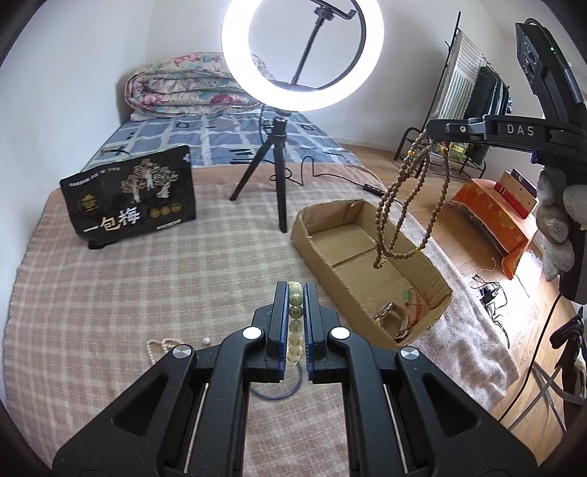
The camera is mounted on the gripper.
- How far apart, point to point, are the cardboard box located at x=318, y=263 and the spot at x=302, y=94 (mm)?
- Approximately 256 mm
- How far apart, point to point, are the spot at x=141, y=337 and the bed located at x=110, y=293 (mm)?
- Approximately 92 mm
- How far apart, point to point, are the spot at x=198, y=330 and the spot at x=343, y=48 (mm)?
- Approximately 1890 mm
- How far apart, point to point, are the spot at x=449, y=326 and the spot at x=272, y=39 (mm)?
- Approximately 1730 mm
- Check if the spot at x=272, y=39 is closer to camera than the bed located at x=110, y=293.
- No
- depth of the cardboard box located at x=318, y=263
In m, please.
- Approximately 0.316 m
